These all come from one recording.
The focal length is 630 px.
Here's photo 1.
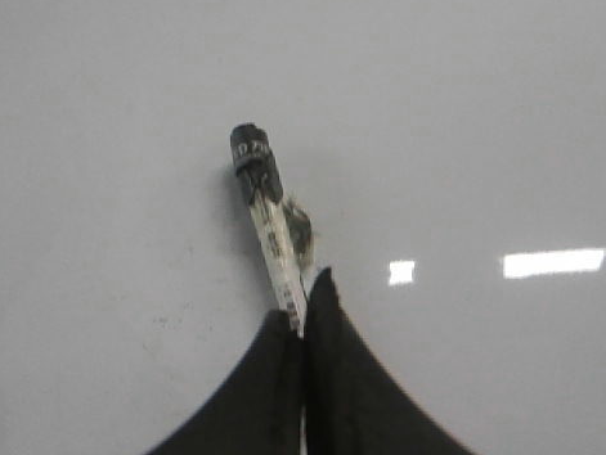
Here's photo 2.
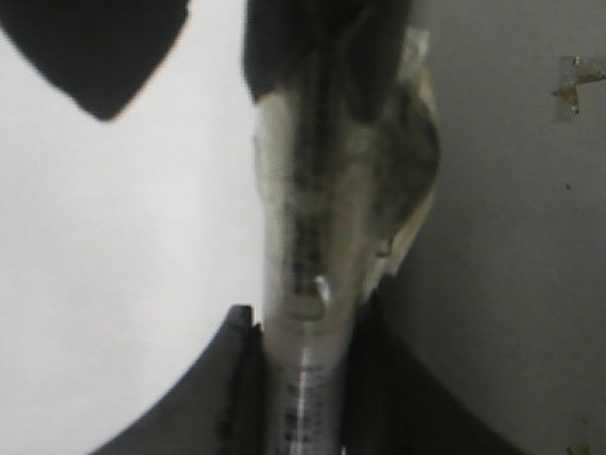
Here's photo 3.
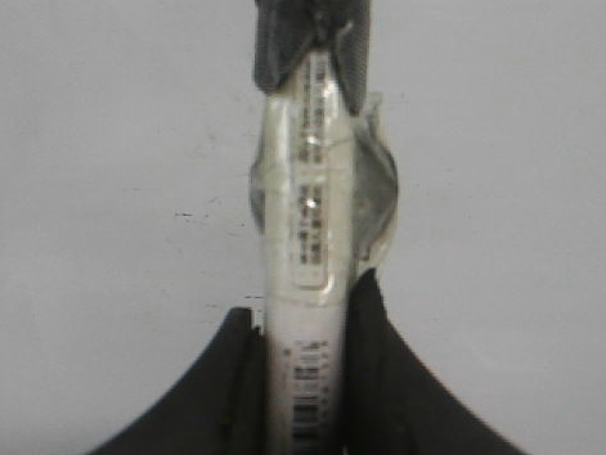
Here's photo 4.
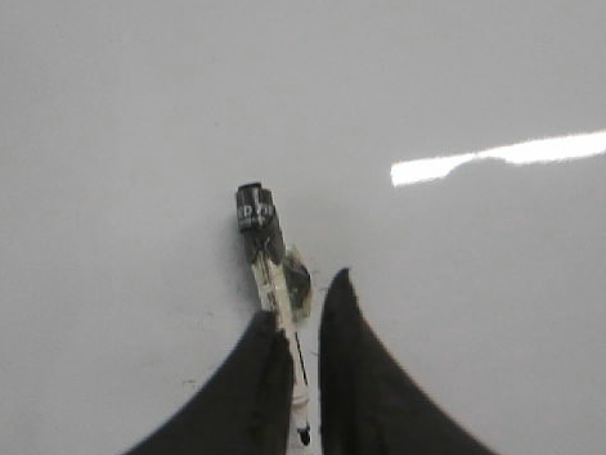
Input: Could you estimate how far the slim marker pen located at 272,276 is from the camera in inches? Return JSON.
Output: {"result_in": 12.6}
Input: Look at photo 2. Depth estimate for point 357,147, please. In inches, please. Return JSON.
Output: {"result_in": 3.5}
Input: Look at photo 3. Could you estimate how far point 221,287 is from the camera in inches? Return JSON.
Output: {"result_in": 11.7}
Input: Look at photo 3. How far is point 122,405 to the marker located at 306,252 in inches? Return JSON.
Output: {"result_in": 10.0}
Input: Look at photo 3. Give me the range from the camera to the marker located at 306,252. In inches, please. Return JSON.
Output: {"result_in": 4.1}
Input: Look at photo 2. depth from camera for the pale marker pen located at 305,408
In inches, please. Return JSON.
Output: {"result_in": 4.1}
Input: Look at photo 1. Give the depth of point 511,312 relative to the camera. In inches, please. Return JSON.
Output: {"result_in": 13.0}
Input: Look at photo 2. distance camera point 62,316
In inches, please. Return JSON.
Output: {"result_in": 13.7}
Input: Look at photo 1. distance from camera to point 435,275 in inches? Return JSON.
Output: {"result_in": 13.1}
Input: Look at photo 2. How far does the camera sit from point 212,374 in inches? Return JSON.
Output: {"result_in": 3.7}
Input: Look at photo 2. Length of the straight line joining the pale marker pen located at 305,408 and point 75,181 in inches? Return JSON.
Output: {"result_in": 10.7}
